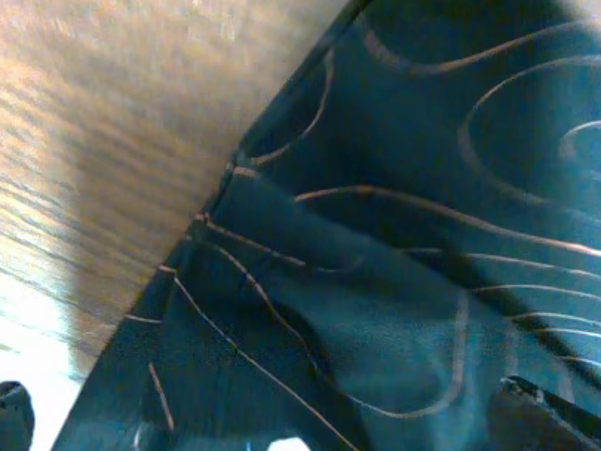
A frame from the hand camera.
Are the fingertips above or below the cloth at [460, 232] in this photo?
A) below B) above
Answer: A
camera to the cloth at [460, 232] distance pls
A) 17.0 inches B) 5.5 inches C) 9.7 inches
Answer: B
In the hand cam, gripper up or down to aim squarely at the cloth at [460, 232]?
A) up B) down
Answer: A
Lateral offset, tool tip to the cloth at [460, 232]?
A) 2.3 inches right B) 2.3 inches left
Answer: A
